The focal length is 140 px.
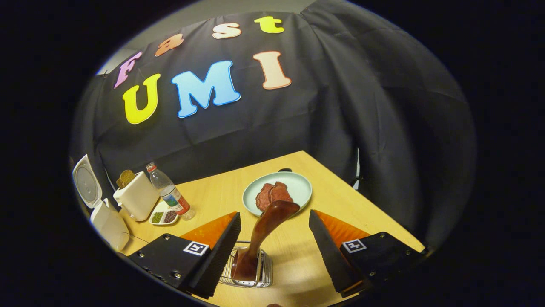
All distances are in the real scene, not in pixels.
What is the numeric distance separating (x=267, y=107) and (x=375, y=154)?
63.2 centimetres

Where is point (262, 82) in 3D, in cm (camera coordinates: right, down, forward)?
(-5.2, -44.0, 63.6)

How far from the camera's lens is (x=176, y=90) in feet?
1.768

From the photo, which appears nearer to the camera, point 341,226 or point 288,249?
point 341,226

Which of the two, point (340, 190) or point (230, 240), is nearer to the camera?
point (230, 240)

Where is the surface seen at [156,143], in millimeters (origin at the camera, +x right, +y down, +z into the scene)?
(-674, -76, 583)

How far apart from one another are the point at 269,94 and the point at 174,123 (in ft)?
1.819

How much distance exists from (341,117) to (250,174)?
59.7 centimetres

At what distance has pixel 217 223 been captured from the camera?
111mm

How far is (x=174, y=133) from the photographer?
605mm

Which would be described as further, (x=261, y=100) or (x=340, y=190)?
(x=261, y=100)

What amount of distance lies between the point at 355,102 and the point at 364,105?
0.051 meters

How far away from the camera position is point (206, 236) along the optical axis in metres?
0.084

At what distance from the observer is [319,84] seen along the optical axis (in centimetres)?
66.8

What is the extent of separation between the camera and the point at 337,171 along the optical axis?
30.20 inches

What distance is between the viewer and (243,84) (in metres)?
0.621

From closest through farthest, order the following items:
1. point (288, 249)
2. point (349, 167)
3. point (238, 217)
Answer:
point (238, 217)
point (288, 249)
point (349, 167)

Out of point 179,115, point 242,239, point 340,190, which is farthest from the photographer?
point 179,115

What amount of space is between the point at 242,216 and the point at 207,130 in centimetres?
52.8

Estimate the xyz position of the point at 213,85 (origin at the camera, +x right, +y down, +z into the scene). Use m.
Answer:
(-0.310, -0.413, 0.590)

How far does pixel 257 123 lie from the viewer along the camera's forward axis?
0.693 m

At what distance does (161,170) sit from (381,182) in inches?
49.31

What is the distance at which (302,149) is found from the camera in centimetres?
77.4
